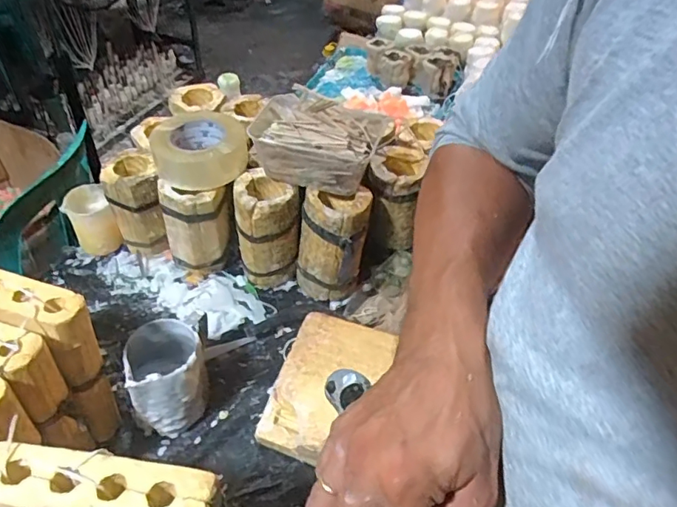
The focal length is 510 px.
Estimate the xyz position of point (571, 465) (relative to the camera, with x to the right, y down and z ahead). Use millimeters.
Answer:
(111, 102, 256)

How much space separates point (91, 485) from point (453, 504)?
26.3 cm

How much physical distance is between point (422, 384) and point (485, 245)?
0.13 metres

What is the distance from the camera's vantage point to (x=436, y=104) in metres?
1.24

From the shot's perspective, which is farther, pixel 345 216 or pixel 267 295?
pixel 267 295

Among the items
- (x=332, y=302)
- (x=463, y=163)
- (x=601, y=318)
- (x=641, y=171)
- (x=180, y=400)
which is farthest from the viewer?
(x=332, y=302)

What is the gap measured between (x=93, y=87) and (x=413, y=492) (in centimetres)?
227.4

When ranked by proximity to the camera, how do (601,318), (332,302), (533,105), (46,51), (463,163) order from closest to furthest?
(601,318), (533,105), (463,163), (332,302), (46,51)

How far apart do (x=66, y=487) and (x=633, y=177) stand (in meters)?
0.41

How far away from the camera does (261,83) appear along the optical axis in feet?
8.75

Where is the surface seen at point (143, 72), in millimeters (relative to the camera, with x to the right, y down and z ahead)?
(-933, -861, 2385)

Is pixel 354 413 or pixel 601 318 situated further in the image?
pixel 354 413

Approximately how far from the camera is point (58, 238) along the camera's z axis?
1059mm

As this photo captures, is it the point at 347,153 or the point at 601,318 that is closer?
the point at 601,318

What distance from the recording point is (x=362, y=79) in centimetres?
133.3

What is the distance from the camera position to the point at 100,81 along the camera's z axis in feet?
7.03

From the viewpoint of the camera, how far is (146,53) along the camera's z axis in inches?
96.13

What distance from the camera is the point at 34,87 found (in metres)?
1.79

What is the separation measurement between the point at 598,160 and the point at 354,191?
46.4cm

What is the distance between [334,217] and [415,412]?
0.40 meters

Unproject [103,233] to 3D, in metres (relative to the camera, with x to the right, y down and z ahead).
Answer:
(-0.359, -0.030, 0.762)

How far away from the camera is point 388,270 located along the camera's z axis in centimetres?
77.1

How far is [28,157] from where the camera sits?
1.34 meters
